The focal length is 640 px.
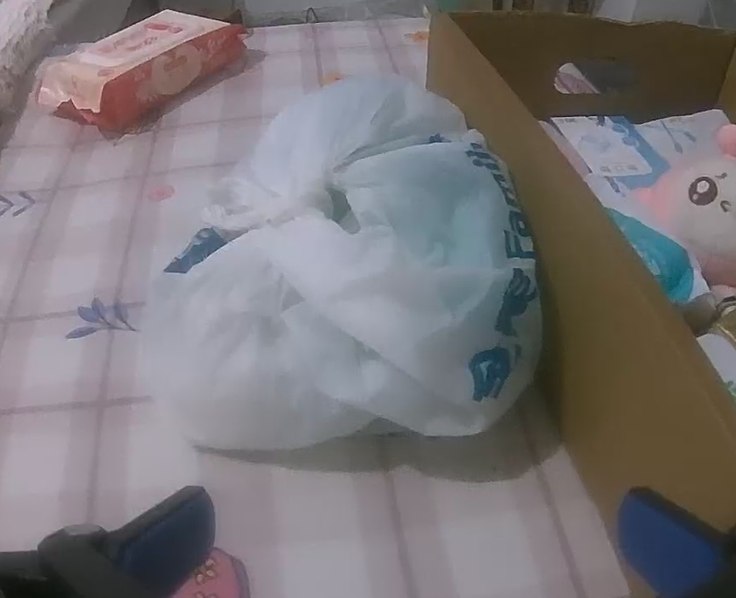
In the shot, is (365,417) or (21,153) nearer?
(365,417)

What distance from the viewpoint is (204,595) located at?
24.8cm

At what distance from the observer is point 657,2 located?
147.7cm

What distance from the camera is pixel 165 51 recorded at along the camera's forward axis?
52.7 cm

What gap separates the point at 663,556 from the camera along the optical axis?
110mm

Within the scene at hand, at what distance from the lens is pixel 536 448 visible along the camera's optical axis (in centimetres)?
29.8

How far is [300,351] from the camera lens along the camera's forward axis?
10.29 inches

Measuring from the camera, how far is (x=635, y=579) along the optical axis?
242mm

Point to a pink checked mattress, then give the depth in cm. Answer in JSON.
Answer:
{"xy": [55, 361], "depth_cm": 34.0}

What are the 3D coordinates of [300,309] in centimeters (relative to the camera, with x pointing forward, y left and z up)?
(26.4, 2.8, -0.4)

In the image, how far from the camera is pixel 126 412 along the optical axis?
12.45 inches

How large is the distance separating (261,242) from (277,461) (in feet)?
0.345

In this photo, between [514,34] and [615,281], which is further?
[514,34]

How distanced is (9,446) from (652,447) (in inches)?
12.46

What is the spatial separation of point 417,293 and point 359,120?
114 mm

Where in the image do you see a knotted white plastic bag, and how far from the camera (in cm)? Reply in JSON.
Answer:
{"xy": [361, 276], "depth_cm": 24.3}

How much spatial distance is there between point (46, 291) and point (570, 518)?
1.131ft

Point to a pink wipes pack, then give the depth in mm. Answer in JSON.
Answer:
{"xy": [140, 64], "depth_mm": 511}

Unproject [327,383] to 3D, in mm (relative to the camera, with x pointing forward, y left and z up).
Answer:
(257, 17, -35)
